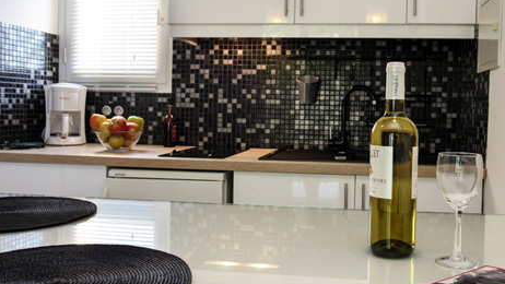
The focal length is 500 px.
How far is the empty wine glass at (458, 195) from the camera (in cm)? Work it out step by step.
Edge pixels: (460, 152), (458, 270)
Real span ≈ 19.4 cm
Span in pixels = √((460 − 458)² + (270 − 152)²) = 118 px
Distance = focal length × real span ÷ span in pixels = 500 × 19.4 ÷ 118 = 82.2 cm
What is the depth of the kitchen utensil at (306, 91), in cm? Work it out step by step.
Edge pixels: (308, 74), (308, 104)
Real span ≈ 17.8 cm
Span in pixels = 104 − 74 = 30 px
Distance = focal length × real span ÷ span in pixels = 500 × 17.8 ÷ 30 = 296.7 cm
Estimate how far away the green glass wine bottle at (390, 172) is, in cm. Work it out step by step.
Edge pixels: (394, 62), (393, 258)
Real span ≈ 32.5 cm
Span in pixels = √((394 − 393)² + (258 − 62)²) = 196 px
Distance = focal length × real span ÷ span in pixels = 500 × 32.5 ÷ 196 = 82.9 cm
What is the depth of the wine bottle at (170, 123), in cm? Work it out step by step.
Edge pixels: (169, 104), (170, 147)
Real span ≈ 27.0 cm
Span in pixels = √((170 − 169)² + (147 − 104)²) = 43 px
Distance = focal length × real span ÷ span in pixels = 500 × 27.0 ÷ 43 = 314.0 cm
